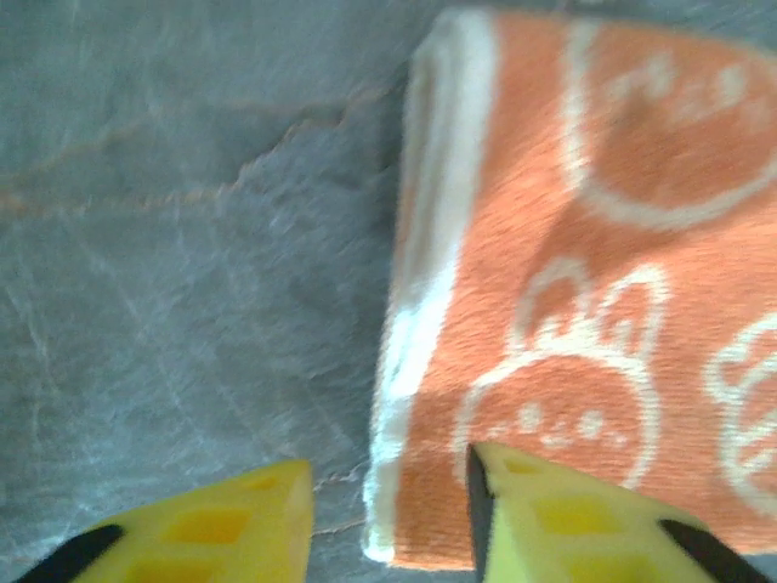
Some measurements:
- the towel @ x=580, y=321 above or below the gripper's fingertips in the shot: above
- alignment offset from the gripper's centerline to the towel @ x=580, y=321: right: 42 mm; up: 21 mm
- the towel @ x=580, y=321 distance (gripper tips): 52 mm
